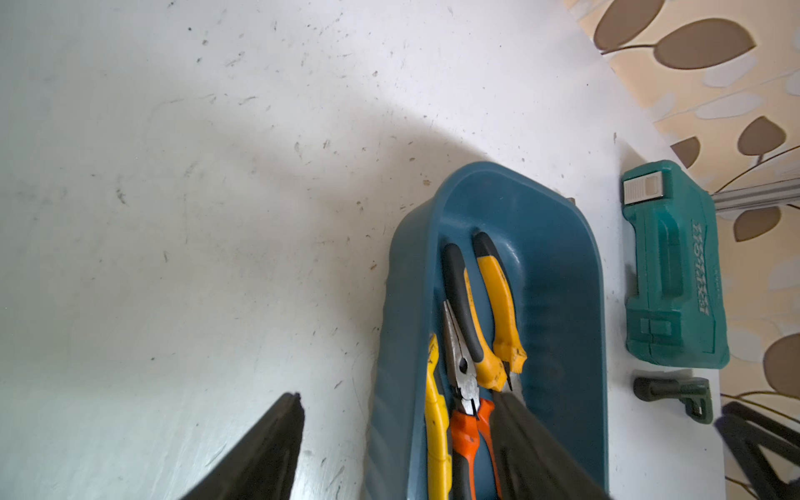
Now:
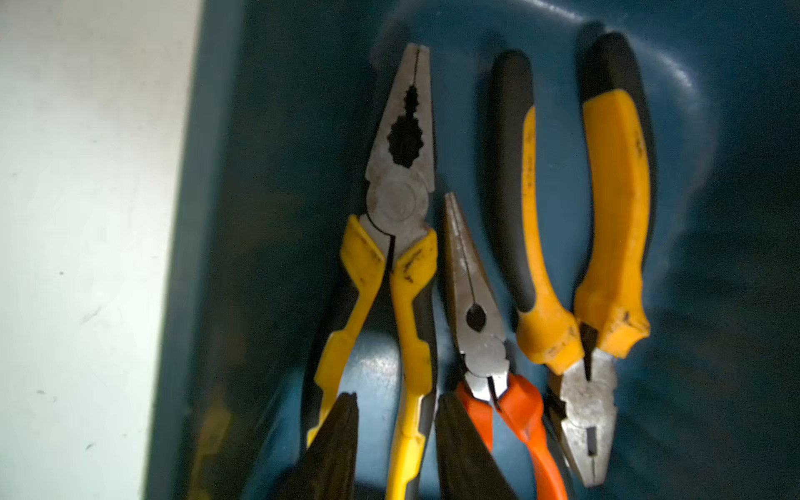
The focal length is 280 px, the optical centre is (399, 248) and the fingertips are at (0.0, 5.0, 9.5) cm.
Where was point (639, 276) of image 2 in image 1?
[516, 331]
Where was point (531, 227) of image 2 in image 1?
[475, 319]
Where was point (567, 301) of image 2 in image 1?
[491, 352]
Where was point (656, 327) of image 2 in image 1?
[528, 353]
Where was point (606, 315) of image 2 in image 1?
[510, 353]
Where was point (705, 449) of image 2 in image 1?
[560, 404]
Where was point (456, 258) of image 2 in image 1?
[452, 334]
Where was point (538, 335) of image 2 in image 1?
[487, 372]
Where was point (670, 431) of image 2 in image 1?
[547, 403]
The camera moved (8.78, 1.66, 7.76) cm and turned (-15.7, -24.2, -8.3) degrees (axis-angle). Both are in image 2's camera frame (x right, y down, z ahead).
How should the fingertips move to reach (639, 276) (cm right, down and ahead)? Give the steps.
Match in image 1: (516, 331)
Lens distortion: small, but non-square pixels can throw off triangulation
Depth by eye ≈ 10.1 cm
Right of the camera = (x - centre x) * depth / focal length = (639 - 399) * 10.1 / 280 = 8.7 cm
Down from the camera = (y - centre y) * depth / focal length = (276 - 248) * 10.1 / 280 = 1.0 cm
From the fingertips = (right, down, depth) - fingertips = (8.7, 1.0, 10.1) - (0.0, 5.0, 9.5) = (8.7, -4.0, 0.6) cm
Between the fingers? no
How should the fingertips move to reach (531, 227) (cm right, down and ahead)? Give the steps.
Match in image 1: (475, 319)
Lens distortion: small
Without the rotation = (475, 319) rotated by (15.7, 24.2, 8.3) degrees = (613, 269)
Disparity in x = 613 - 531 = 82 px
Pixels from centre = 613 - 399 = 214 px
Depth = (focal length * move right - pixels from centre * move ahead) / disparity = (280 * 8.78 - 214 * 7.76) / 82 = (2458.4 - 1660.64) / 82 = 797.76 / 82 = 9.7 cm
Right of the camera = (x - centre x) * depth / focal length = (531 - 399) * 9.7 / 280 = 4.6 cm
Down from the camera = (y - centre y) * depth / focal length = (227 - 248) * 9.7 / 280 = -0.7 cm
From the fingertips = (right, down, depth) - fingertips = (4.6, -0.7, 9.7) - (0.0, 5.0, 9.5) = (4.6, -5.7, 0.2) cm
Between the fingers? no
